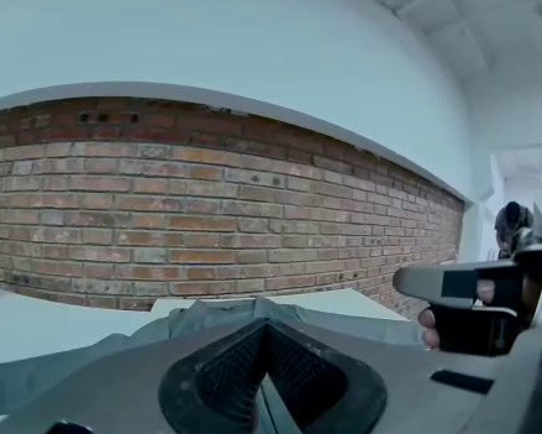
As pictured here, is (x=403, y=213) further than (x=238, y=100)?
Yes

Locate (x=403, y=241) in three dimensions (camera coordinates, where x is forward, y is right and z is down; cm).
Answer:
(108.6, 87.5, 15.2)

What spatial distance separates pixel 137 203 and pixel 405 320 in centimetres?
96.4

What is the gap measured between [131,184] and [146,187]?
5.2 centimetres

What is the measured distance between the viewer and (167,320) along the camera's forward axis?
0.41 metres

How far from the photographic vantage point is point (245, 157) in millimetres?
670

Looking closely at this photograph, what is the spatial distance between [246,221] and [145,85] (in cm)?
55.3

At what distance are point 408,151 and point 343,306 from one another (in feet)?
2.85

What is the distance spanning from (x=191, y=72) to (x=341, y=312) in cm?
89.8

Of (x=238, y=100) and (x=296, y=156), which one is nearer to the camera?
(x=238, y=100)

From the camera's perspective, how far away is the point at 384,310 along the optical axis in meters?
0.57

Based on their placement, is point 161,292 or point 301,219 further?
point 301,219

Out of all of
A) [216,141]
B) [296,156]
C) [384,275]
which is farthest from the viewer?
[384,275]

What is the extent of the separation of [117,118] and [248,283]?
2.534 feet

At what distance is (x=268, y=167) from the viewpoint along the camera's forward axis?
0.71m

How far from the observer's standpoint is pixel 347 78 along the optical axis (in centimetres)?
68.6

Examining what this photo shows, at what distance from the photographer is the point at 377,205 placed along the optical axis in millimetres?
958

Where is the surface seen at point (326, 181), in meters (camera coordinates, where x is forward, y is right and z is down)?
(0.814, 0.248, -0.161)

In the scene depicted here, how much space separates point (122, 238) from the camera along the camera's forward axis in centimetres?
51.2

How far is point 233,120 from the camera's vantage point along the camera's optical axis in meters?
0.65

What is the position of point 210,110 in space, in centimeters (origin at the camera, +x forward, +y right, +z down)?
(61.2, -21.5, -38.9)

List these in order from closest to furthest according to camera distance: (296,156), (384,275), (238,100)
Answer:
(238,100) < (296,156) < (384,275)

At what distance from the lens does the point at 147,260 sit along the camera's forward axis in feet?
1.79
